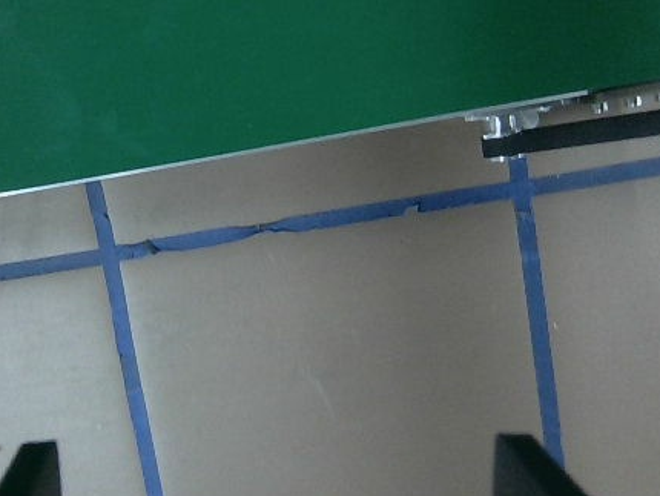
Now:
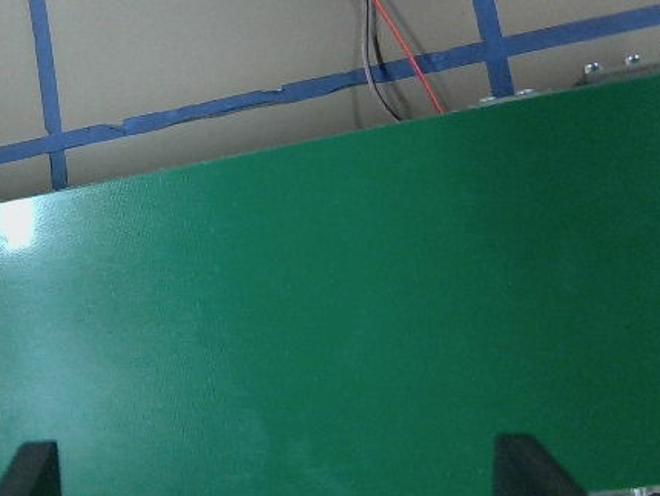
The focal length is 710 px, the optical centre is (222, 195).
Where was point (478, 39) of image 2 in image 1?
out of view
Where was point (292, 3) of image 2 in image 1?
out of view
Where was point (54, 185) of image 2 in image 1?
hidden
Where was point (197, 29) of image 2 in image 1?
out of view
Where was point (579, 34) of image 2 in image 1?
out of view
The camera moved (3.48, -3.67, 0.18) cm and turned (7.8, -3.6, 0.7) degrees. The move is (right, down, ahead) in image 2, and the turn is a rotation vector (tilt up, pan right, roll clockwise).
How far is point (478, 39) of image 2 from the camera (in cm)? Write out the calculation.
Match in image 1: out of view, so can't triangulate
Estimated depth ≈ 35.5 cm
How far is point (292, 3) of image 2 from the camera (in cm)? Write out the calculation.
Match in image 1: out of view, so can't triangulate
Estimated depth ≈ 37.9 cm
